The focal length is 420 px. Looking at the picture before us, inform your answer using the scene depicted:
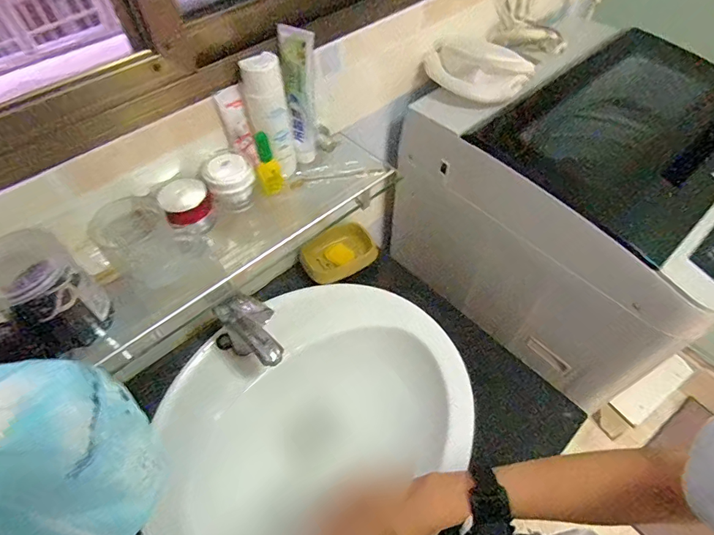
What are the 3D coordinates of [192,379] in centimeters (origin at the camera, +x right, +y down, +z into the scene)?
(-27.4, 18.7, 70.1)

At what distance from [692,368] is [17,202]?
1860 millimetres

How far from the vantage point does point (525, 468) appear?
0.42 m

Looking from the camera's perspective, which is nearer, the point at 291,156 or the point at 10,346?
the point at 10,346

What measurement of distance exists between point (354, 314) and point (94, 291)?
0.43 meters

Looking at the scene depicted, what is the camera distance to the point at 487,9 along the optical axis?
811 millimetres

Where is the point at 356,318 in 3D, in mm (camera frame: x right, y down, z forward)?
(-1, 94, 775)

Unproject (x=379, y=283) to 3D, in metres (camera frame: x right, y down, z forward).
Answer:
(0.050, 0.036, 0.934)

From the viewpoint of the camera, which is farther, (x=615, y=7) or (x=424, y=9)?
(x=615, y=7)

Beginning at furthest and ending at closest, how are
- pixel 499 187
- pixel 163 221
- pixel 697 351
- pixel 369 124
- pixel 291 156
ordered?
pixel 697 351 → pixel 369 124 → pixel 499 187 → pixel 291 156 → pixel 163 221

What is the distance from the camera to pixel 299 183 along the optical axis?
635mm

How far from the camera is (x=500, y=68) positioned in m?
0.74

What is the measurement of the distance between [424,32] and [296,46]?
30.9cm

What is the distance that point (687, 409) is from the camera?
1465mm

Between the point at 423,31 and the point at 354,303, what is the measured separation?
1.642 feet

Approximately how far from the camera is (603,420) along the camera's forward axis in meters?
1.39

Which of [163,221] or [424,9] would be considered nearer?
[163,221]

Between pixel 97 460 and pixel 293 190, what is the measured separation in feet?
1.38

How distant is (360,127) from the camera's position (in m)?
0.79

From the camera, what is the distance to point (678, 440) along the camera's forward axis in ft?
4.71

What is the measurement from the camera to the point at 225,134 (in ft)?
1.87

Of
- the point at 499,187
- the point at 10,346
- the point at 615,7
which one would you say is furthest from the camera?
the point at 615,7

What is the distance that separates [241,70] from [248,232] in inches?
9.32
